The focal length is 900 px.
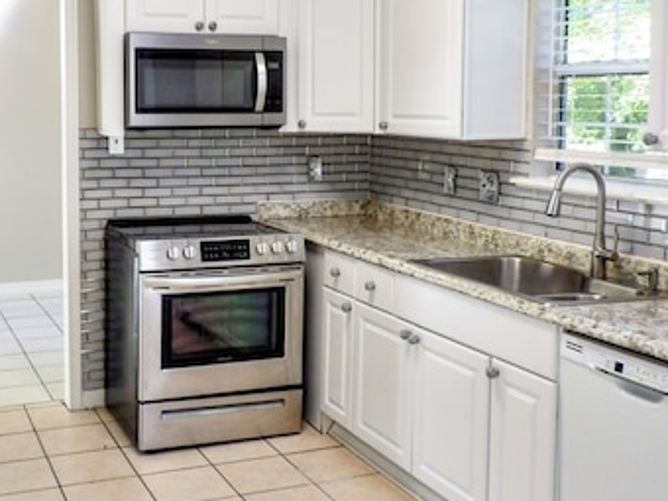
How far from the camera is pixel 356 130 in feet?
13.5

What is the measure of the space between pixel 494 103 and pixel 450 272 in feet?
2.29

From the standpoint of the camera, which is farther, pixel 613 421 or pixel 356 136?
pixel 356 136

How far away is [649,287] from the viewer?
120 inches

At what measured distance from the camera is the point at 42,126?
6356mm

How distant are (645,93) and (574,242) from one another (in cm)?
59

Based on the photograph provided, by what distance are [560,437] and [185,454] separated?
169 centimetres

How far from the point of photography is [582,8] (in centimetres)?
346

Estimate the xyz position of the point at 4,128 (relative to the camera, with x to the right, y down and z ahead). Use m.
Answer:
(-2.38, -0.88, 6.24)

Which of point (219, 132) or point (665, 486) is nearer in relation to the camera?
point (665, 486)

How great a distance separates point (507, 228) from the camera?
12.4 feet

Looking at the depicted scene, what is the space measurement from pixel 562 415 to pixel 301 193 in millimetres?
2207

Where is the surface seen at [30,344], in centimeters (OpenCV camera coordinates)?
(-182, 57, 529)

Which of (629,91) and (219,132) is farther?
(219,132)

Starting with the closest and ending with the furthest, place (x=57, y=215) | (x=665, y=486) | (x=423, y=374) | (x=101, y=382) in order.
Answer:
(x=665, y=486), (x=423, y=374), (x=101, y=382), (x=57, y=215)

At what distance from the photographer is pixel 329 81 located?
13.4ft

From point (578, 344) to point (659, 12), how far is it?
0.98m

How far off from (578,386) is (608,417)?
0.12 meters

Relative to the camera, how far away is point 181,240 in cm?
368

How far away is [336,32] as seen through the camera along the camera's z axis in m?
4.03

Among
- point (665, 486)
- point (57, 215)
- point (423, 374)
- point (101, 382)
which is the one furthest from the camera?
point (57, 215)

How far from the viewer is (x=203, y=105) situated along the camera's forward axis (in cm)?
387

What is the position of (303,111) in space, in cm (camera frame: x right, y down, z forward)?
(-14, -64, 410)
